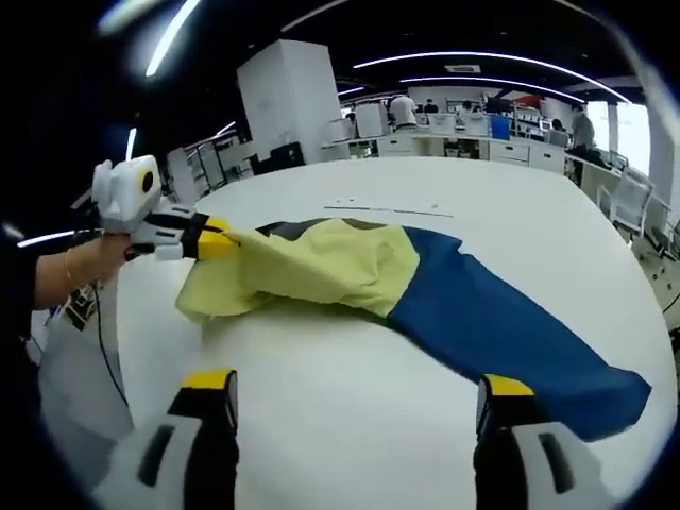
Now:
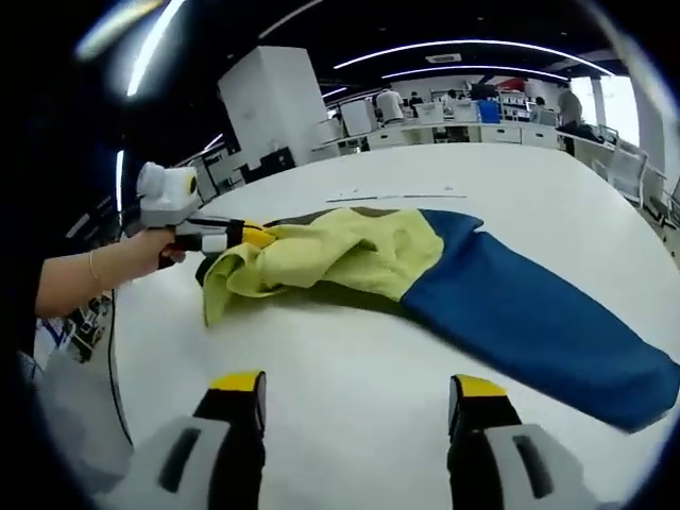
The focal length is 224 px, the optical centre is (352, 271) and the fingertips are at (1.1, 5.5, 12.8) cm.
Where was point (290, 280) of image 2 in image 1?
[270, 288]
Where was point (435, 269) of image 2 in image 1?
[414, 284]
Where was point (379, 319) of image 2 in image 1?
[364, 330]
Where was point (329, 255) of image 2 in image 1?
[315, 264]
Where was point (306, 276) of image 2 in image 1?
[288, 284]
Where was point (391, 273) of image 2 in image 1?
[372, 284]
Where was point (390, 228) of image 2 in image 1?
[374, 242]
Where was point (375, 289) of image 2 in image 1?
[358, 301]
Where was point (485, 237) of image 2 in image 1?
[468, 259]
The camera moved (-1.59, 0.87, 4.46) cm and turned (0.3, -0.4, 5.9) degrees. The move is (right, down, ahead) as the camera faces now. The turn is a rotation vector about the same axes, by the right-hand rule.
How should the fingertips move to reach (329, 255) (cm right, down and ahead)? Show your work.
In image 1: (315, 264)
Lens distortion: too large to triangulate
Depth by eye ≈ 21.5 cm
Right of the camera = (x − centre x) × depth / focal length = (329 − 352) × 21.5 / 224 = -2.2 cm
Down from the camera = (y − centre y) × depth / focal length = (255 − 271) × 21.5 / 224 = -1.5 cm
From the fingertips = (right, down, depth) − fingertips = (-2.2, -1.5, 21.5) − (1.1, 5.5, 12.8) = (-3.3, -7.0, 8.7) cm
If I closed now, would that point be between the fingertips? no
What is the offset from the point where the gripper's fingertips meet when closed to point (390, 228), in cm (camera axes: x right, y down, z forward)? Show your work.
In image 1: (374, 242)
Lens distortion: small
Corrected for the turn = (374, 242) rotated by (-0.3, 0.4, -5.9) degrees = (373, 241)
Parallax in x = 373 − 390 = -17 px
Pixels from centre = 373 − 352 = 21 px
Depth = (focal length × move right − pixels from centre × move ahead) / parallax = (224 × (-1.59) − 21 × 4.46) / (-17) = (-356.16 − 93.66) / (-17) = -449.82 / (-17) = 26.5 cm
Right of the camera = (x − centre x) × depth / focal length = (390 − 352) × 26.5 / 224 = 4.5 cm
Down from the camera = (y − centre y) × depth / focal length = (228 − 271) × 26.5 / 224 = -5.1 cm
From the fingertips = (right, down, depth) − fingertips = (4.5, -5.1, 26.5) − (1.1, 5.5, 12.8) = (3.4, -10.6, 13.7) cm
If I closed now, would that point be between the fingertips? no
